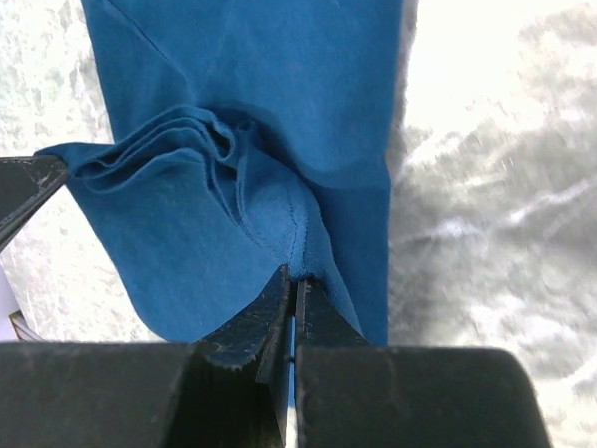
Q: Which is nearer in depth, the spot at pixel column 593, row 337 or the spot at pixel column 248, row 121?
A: The spot at pixel column 593, row 337
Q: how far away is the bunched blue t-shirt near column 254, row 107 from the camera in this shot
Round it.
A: 19 cm
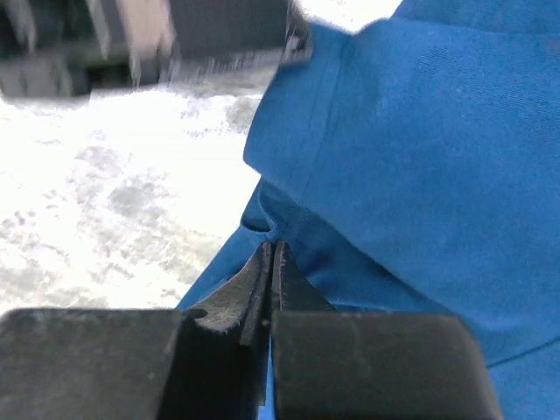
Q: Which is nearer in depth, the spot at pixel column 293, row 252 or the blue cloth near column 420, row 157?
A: The blue cloth near column 420, row 157
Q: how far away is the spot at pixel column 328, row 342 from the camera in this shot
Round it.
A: 3 cm
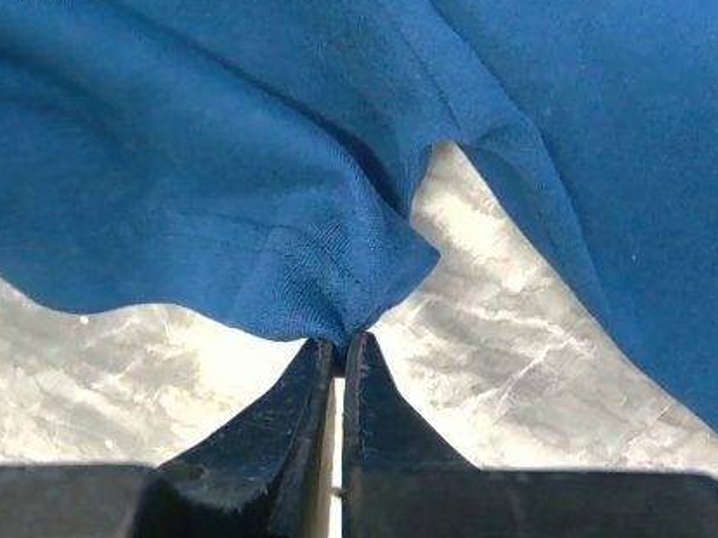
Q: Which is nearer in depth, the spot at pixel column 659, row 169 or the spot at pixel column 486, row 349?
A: The spot at pixel column 659, row 169
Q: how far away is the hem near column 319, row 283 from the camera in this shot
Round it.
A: 15 cm
